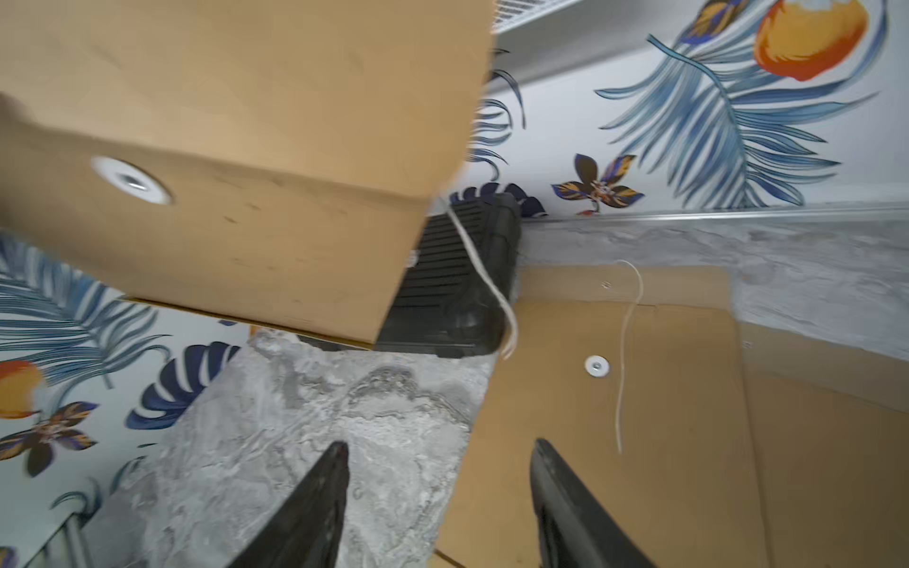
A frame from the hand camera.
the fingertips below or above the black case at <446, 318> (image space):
below
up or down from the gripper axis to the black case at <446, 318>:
down
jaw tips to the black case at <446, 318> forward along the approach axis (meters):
0.280
